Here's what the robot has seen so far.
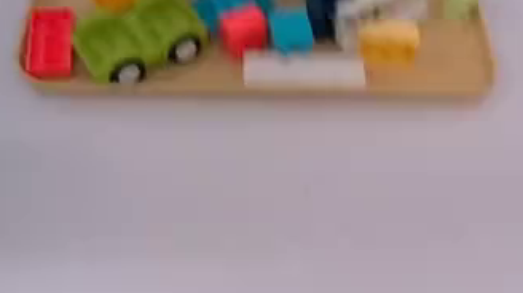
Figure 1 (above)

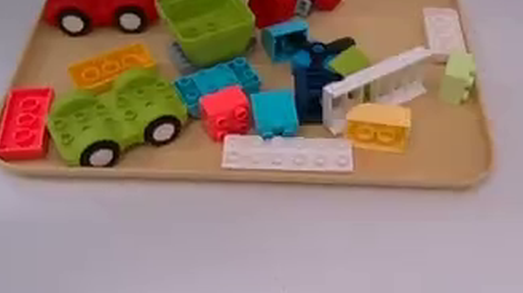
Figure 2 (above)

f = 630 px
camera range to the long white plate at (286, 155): 18.2 inches.
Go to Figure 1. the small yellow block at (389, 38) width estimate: 1.9 inches.
